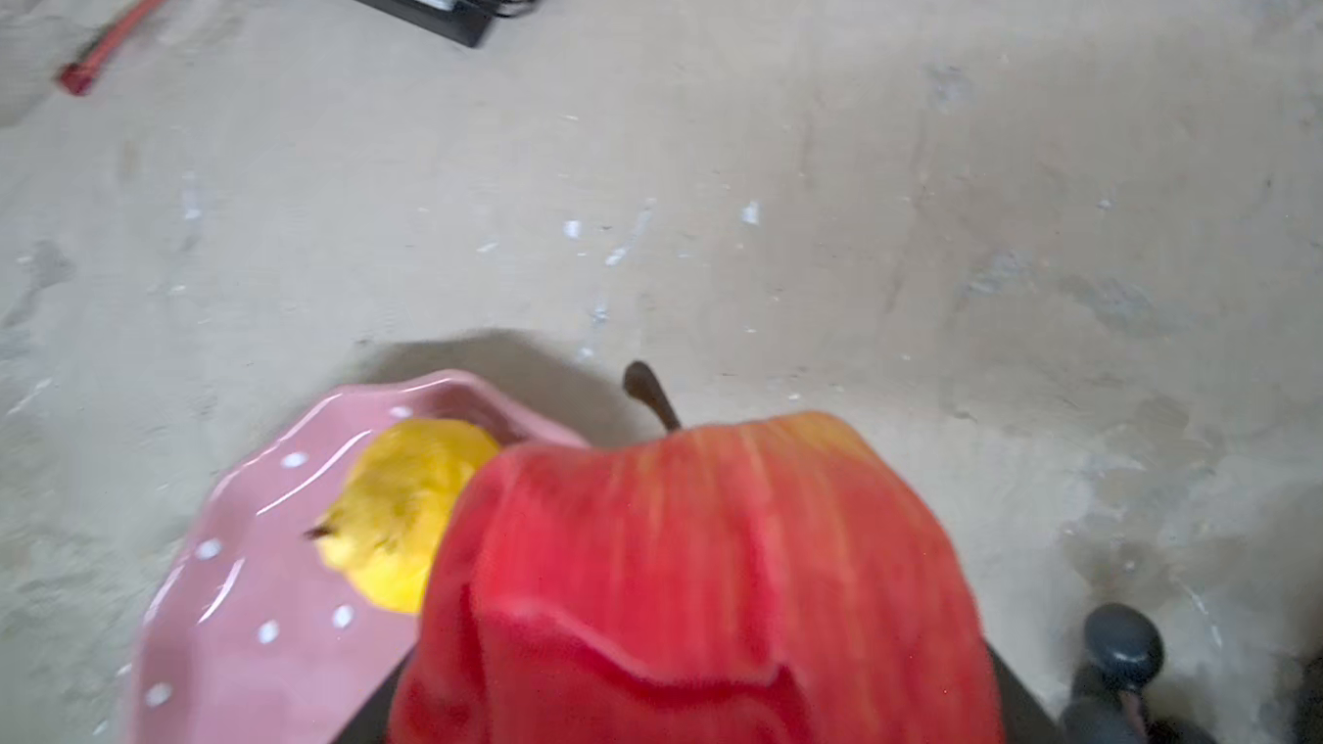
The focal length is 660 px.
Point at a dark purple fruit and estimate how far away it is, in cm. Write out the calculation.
Pixel: (1121, 634)
Opposite edges: (1097, 666), (1152, 622)
Size in pixels = sqrt((1152 - 1097)**2 + (666 - 622)**2) = 70 px
Real size ~ 1.8 cm
Depth = focal length * real size / size in pixels = 660 * 1.8 / 70 = 17.0 cm
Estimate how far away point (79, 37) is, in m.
0.362
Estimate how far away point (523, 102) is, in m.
0.287
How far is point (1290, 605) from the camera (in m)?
0.185
